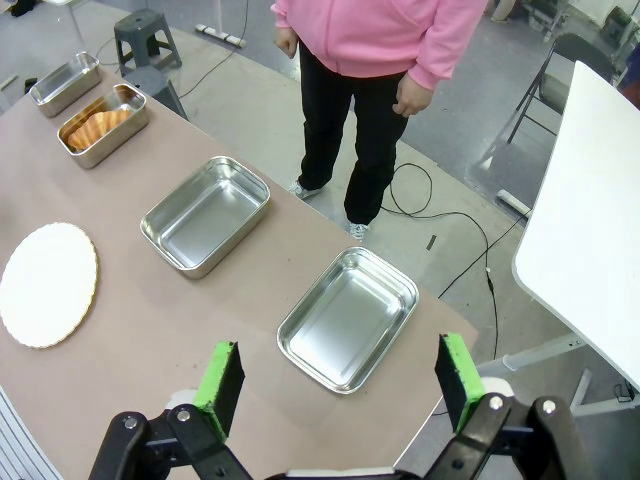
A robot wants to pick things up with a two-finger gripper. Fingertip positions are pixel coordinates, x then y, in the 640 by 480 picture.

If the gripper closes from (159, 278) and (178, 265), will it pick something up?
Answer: No

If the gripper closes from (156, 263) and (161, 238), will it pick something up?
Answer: No

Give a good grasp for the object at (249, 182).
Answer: [[216, 240], [237, 262]]

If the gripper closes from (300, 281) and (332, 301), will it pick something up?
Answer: Yes

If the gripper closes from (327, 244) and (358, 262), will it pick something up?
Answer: No

